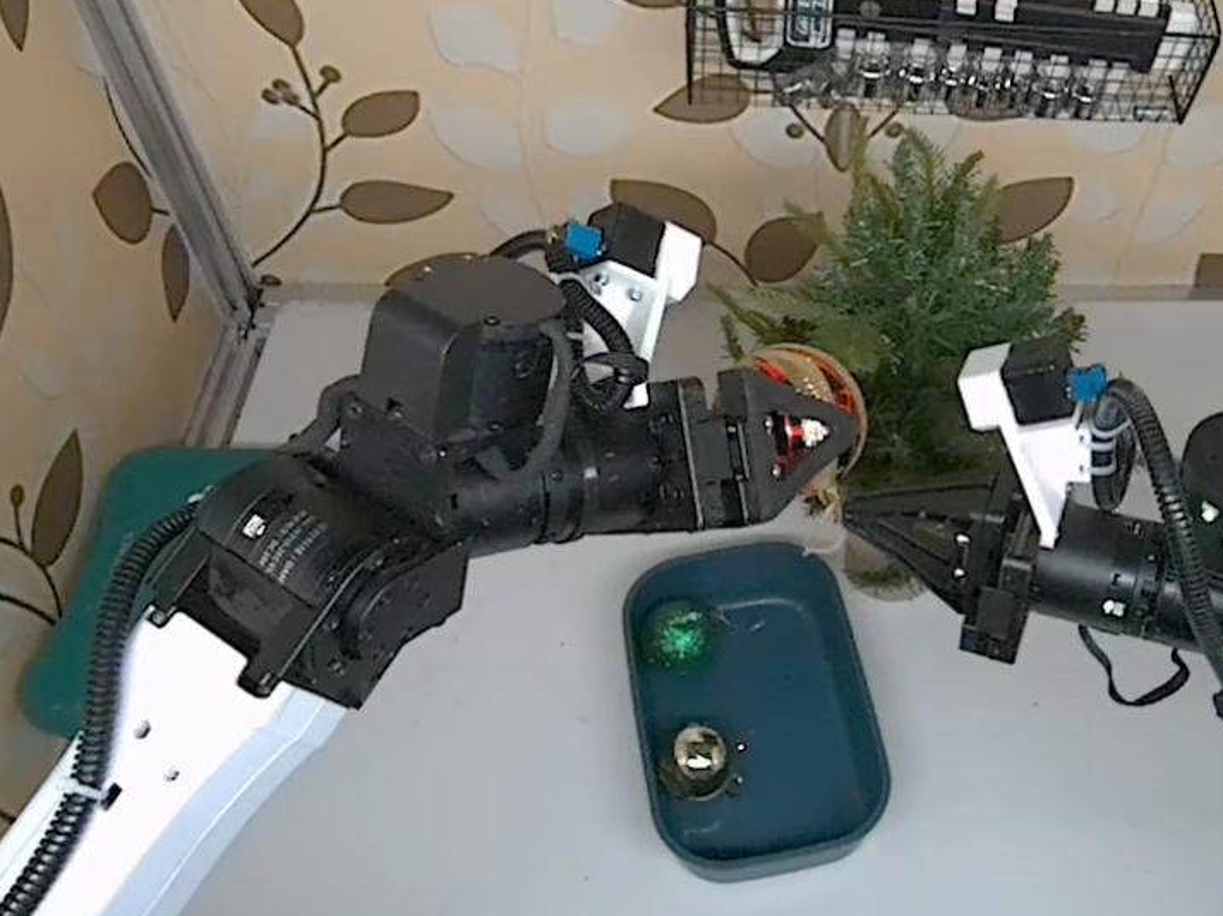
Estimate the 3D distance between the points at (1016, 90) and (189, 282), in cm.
79.8
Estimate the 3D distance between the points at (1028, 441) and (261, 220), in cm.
91.1
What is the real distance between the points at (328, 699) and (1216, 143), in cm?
96.4
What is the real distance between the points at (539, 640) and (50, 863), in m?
0.60
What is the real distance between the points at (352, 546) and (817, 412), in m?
0.23
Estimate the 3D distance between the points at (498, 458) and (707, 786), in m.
0.47
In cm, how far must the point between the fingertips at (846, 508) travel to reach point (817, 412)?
8.5
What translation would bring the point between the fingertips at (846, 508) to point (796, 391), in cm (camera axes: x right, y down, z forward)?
-2.7, -5.9, -6.0
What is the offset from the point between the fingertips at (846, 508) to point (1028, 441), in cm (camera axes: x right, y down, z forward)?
7.7, -3.6, -7.9
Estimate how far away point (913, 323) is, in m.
0.74
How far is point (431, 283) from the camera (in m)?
0.45
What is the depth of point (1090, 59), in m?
0.88
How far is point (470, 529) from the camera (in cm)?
48.4
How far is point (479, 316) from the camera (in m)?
0.44
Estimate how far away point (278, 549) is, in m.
0.43
